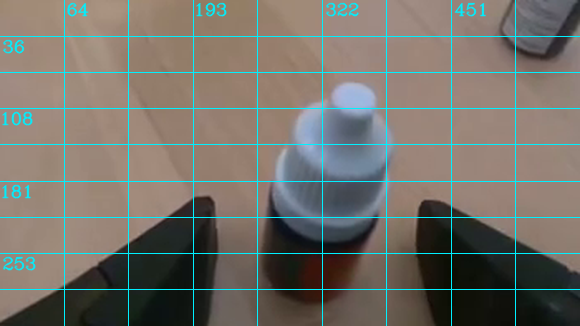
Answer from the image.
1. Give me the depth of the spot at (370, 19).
Approximately 15.0 cm
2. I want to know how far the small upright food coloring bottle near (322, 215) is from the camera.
Approximately 7.7 cm
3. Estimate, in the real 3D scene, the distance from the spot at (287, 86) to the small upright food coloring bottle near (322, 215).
Approximately 6.1 cm
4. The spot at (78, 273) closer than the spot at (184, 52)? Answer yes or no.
Yes
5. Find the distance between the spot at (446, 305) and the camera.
Approximately 9.3 cm
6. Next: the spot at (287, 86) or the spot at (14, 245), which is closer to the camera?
The spot at (14, 245)
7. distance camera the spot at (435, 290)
Approximately 9.8 cm
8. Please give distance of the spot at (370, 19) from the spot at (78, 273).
Approximately 10.0 cm
